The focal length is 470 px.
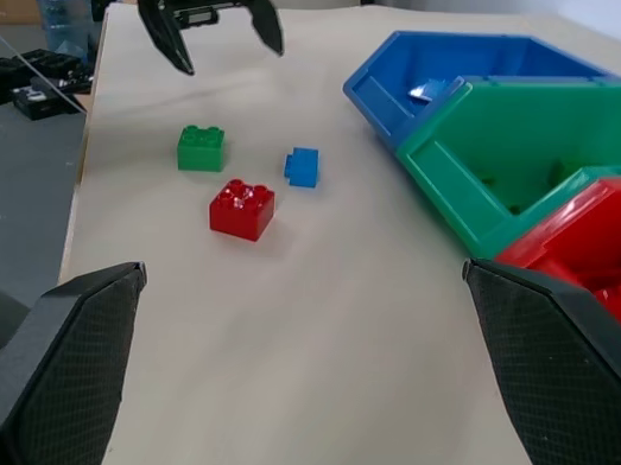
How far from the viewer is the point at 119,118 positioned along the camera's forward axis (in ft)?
1.25

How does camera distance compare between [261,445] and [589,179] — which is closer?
[261,445]

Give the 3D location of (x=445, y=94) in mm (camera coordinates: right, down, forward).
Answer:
(89, -91, 313)

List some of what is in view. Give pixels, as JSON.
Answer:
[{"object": "water bottle", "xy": [62, 14]}]

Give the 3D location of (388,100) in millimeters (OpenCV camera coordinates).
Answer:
(59, -101, 359)

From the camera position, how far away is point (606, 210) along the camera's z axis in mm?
219

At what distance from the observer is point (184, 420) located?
18.3cm

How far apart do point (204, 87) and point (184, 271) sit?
0.852 ft

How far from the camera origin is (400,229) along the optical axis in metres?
0.30

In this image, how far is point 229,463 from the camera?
172 millimetres

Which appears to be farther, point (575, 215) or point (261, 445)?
point (575, 215)

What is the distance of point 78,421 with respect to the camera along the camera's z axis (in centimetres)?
6.6

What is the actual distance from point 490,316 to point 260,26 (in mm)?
371

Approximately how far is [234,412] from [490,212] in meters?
0.17

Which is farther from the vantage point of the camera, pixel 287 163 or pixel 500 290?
pixel 287 163

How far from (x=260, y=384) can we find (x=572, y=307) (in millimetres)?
151

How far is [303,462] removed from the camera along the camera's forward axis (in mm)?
176

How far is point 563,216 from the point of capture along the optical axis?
0.22 meters
